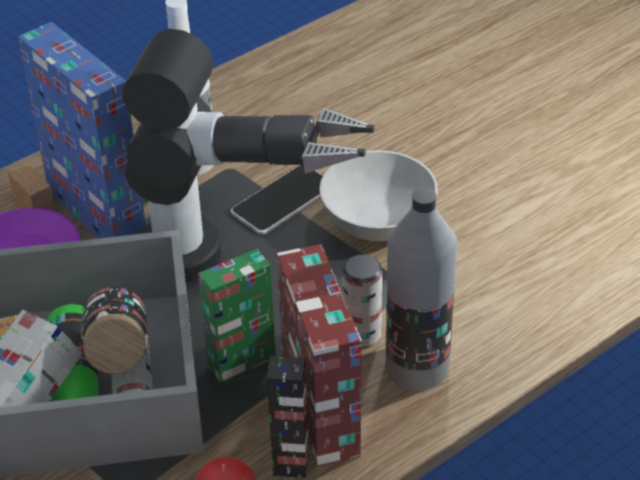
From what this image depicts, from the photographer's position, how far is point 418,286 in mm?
1809

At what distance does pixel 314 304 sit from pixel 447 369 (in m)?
0.28

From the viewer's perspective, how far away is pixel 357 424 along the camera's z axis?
181.6 centimetres

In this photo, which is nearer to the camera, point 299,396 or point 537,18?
point 299,396

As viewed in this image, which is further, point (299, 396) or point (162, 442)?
point (162, 442)

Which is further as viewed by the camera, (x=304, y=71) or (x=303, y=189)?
(x=304, y=71)

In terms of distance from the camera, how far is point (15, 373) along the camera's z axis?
180.4 cm

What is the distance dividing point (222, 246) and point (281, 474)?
44.1cm

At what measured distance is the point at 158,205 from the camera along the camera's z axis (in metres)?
2.03

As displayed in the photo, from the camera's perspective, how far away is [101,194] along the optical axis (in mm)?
2081

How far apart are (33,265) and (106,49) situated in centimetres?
199.1

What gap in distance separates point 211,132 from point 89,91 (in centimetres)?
18.0

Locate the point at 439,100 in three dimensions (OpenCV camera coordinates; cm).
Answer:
(20.0, -23.3, 240.8)

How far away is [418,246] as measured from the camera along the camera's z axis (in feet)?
5.84

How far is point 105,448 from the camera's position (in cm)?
184.0

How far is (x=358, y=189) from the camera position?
2221 mm

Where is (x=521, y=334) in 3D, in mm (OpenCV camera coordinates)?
(282, 132, 2015)

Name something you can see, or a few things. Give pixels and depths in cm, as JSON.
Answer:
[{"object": "can", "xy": [364, 296], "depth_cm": 192.9}, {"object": "bowl", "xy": [373, 192], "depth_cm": 222.4}]
